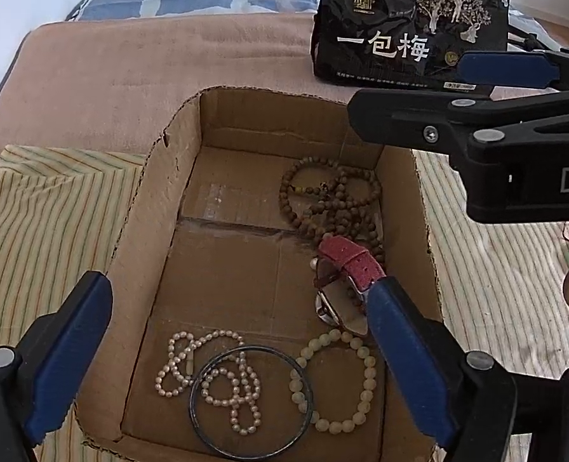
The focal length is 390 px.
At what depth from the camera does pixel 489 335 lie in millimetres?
259

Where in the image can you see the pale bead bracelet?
(340,382)

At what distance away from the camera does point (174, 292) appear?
254mm

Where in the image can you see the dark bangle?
(251, 402)

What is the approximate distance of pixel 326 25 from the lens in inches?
14.57

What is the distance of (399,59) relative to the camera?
39.8 cm

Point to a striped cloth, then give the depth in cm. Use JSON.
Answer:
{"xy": [13, 239], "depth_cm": 25.8}

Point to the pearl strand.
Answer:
[216, 379]

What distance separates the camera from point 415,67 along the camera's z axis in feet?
1.320

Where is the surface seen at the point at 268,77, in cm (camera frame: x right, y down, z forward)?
(-1.5, -17.3, 41.9)

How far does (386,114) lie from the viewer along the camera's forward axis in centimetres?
12.0

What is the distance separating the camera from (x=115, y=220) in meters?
0.280

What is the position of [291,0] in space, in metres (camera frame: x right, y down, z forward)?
(0.021, -0.380, 0.573)

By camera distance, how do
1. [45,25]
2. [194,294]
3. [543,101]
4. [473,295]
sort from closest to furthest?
1. [543,101]
2. [194,294]
3. [473,295]
4. [45,25]

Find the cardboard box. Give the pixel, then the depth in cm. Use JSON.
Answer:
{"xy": [165, 182], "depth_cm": 26.3}

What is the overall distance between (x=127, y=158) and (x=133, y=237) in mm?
131

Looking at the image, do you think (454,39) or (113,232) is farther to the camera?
(454,39)

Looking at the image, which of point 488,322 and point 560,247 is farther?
point 560,247

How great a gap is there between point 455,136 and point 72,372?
0.113 metres

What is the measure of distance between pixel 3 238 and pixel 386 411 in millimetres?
307

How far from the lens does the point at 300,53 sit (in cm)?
45.4

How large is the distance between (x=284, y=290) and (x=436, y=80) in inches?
12.39
